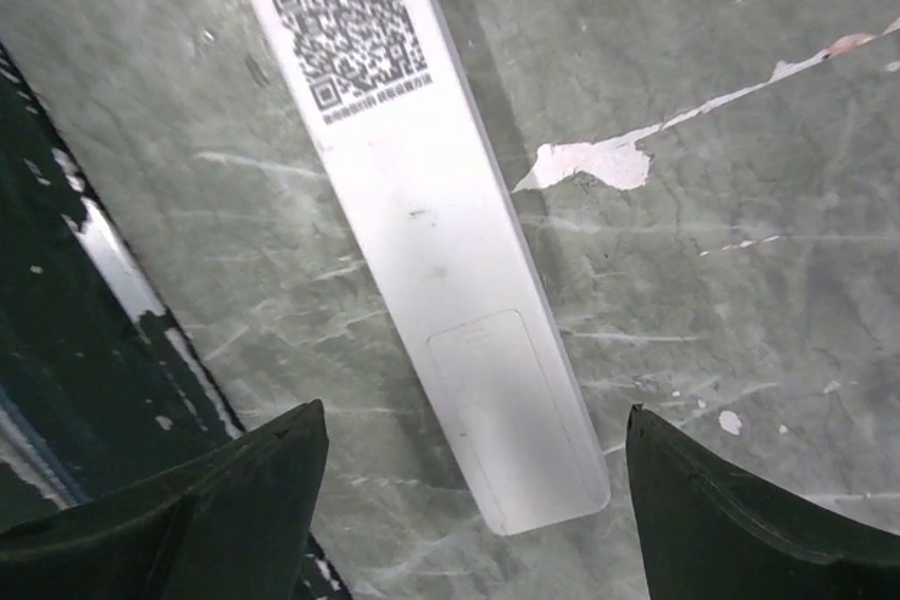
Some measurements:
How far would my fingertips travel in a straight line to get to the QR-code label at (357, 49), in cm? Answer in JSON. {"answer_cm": 8.5}
